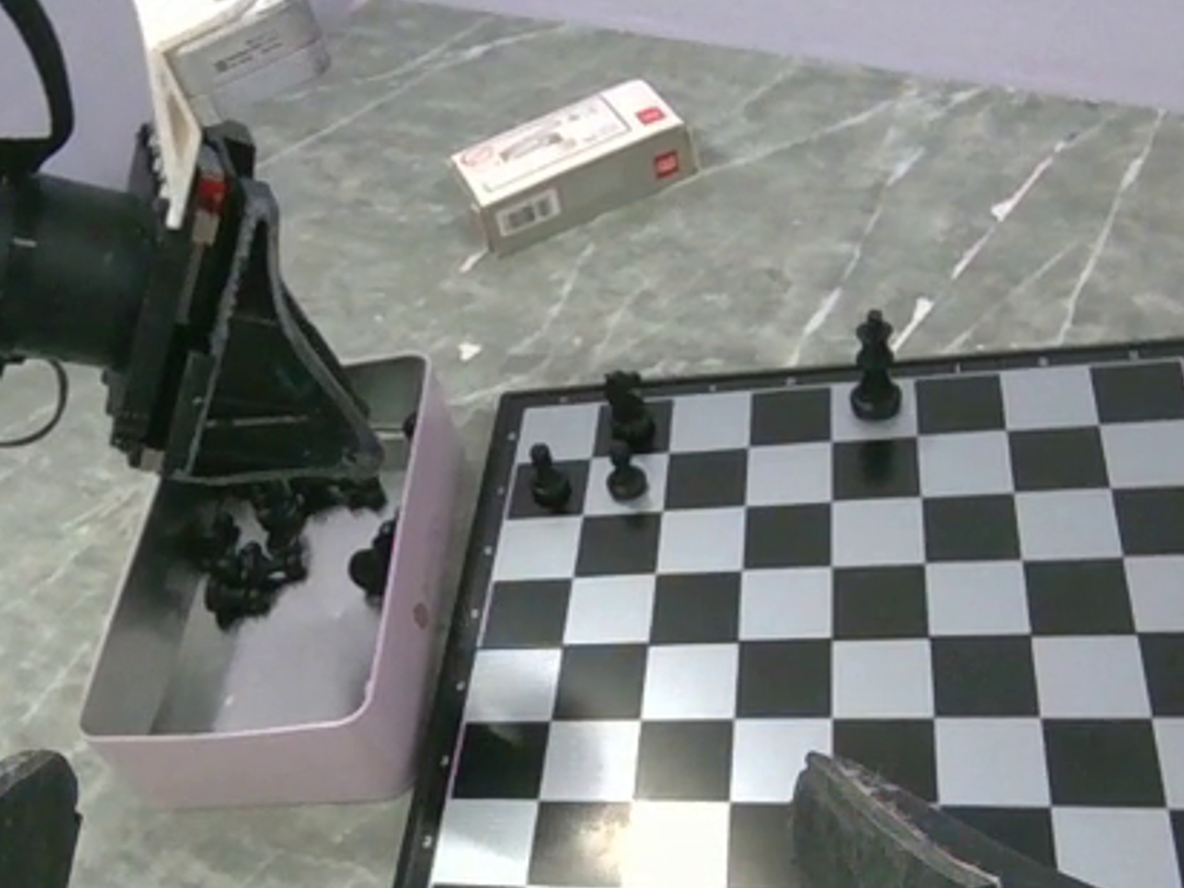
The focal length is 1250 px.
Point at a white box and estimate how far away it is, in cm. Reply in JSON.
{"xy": [602, 150], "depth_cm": 61.8}
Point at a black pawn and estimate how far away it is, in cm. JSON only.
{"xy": [550, 487], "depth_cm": 50.0}
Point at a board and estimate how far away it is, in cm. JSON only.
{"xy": [958, 596], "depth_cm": 42.5}
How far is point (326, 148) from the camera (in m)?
0.76
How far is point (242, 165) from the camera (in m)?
0.37
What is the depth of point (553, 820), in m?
0.41
